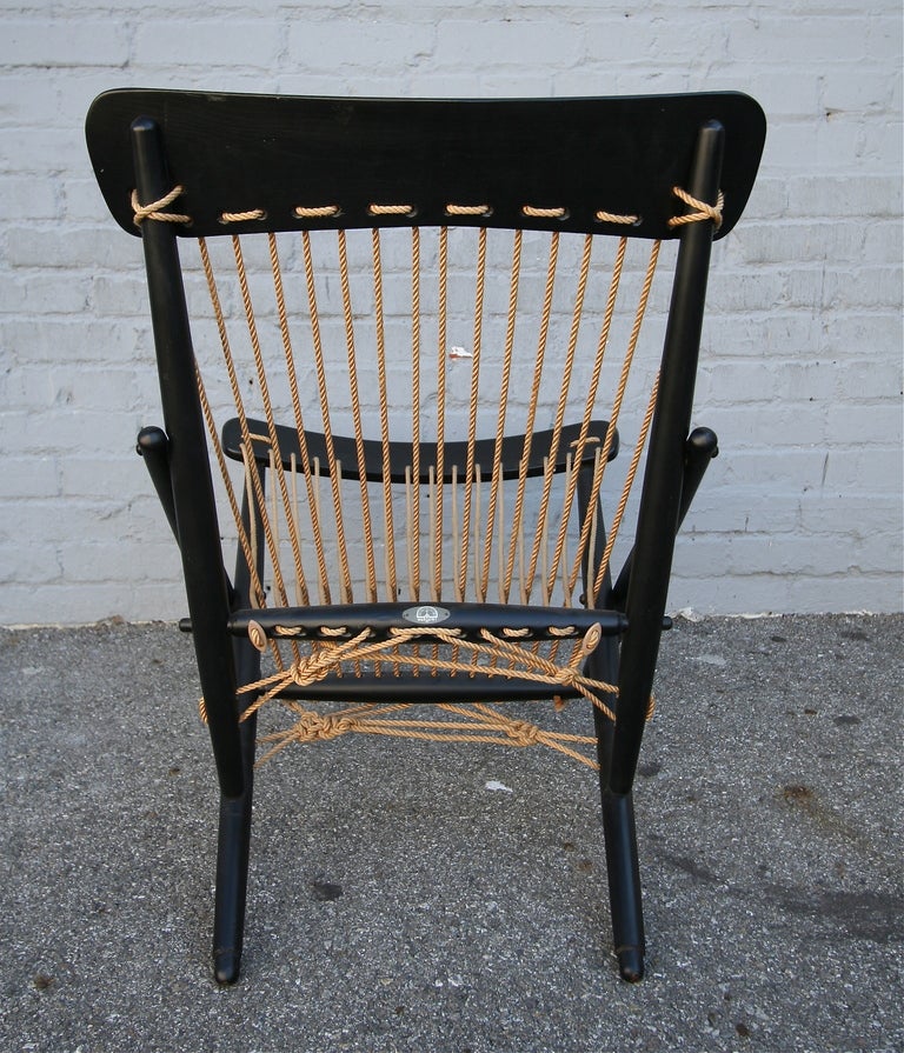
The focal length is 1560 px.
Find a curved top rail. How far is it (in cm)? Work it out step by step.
Location: (425, 159)
Endpoints: (91, 154), (755, 159)
Size in pixels = √((755 − 91)² + (159 − 154)²) = 664 px
Physical size ≈ 65.6 cm
Depth = focal length × physical size ÷ size in pixels = 1560 × 65.6 ÷ 664 = 154.1 cm
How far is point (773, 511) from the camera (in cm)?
267.9
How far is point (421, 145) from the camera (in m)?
1.526
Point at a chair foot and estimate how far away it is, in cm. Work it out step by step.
Location: (232, 871)
Endpoints: (223, 981), (251, 718)
Size in pixels = √((251 − 223)² + (981 − 718)²) = 264 px
Physical size ≈ 32.3 cm
Depth = focal length × physical size ÷ size in pixels = 1560 × 32.3 ÷ 264 = 190.9 cm
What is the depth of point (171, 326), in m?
1.599
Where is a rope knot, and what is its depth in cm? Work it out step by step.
Location: (320, 727)
Endpoints: (292, 731), (354, 725)
Size in pixels = √((354 − 292)² + (731 − 725)²) = 62 px
Physical size ≈ 7.6 cm
Depth = focal length × physical size ÷ size in pixels = 1560 × 7.6 ÷ 62 = 191.2 cm
